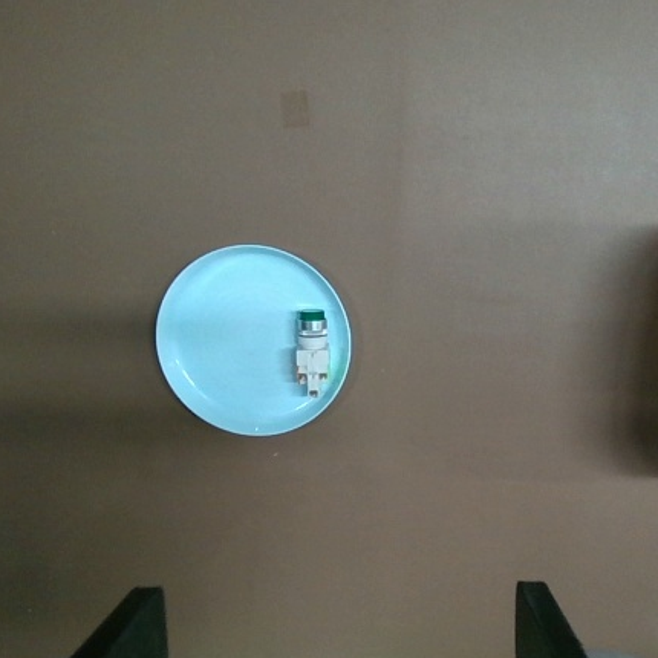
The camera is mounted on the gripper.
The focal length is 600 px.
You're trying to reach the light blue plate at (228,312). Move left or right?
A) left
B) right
A) left
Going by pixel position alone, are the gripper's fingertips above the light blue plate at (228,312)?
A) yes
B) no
B) no
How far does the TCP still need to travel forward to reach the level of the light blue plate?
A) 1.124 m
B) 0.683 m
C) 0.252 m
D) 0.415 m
D) 0.415 m
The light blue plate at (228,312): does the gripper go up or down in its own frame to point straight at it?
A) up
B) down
A) up
